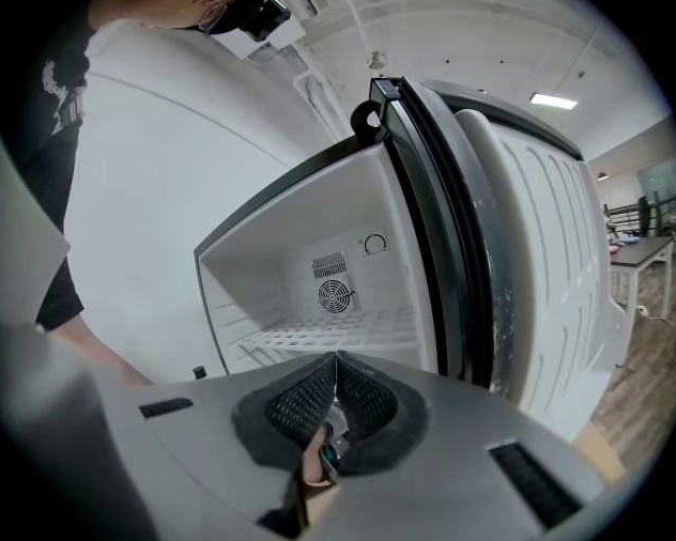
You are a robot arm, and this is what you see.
> Which is the more distant of the spot at (454, 337) and the spot at (226, 269)?
spot at (226, 269)
> How far does the camera sit from the spot at (243, 350)? Give it in inches. Number only.
11.7
> Assess if the spot at (461, 260) is at a larger distance from the camera than the spot at (232, 333). Yes or no?
no
> What's nearer the camera in this picture, the spot at (356, 288) or the spot at (293, 279)?
spot at (356, 288)
